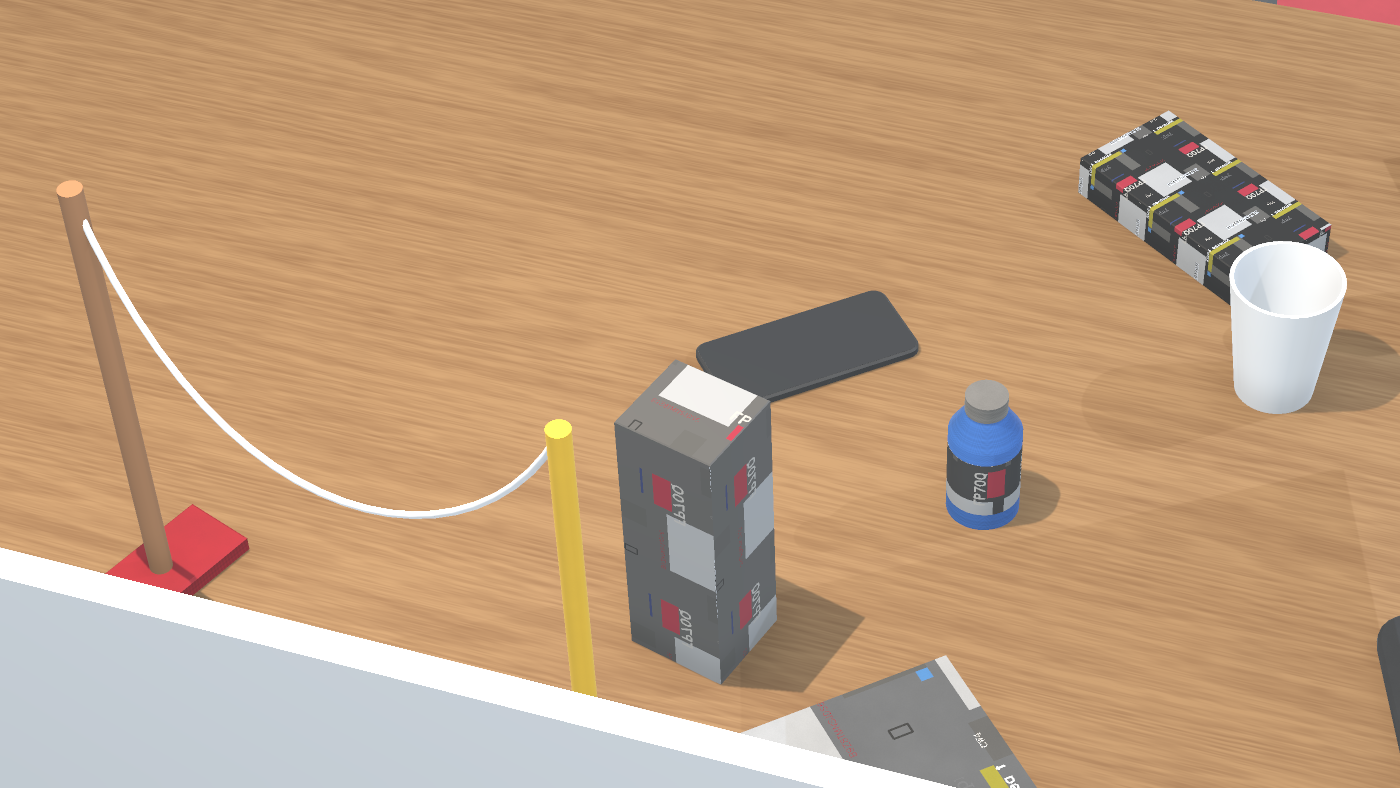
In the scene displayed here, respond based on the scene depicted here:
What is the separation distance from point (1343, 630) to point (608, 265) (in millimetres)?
638

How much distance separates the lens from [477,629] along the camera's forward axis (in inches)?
79.03

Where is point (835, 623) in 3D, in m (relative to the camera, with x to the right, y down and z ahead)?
(0.092, 0.156, 1.999)

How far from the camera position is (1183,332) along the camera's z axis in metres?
2.19

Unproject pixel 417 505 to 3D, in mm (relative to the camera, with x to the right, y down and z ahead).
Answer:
(-201, 79, 2094)

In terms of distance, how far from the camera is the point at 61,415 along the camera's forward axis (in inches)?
85.62

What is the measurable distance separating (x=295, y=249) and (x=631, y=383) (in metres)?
0.31

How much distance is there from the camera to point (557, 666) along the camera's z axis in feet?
6.50

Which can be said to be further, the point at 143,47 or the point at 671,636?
the point at 143,47

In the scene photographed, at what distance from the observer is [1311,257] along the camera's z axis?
6.893ft

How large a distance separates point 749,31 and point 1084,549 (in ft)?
2.12

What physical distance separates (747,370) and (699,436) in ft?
1.11

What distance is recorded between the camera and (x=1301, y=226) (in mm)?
2219

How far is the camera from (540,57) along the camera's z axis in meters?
2.46

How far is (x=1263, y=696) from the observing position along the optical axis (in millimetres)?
1939

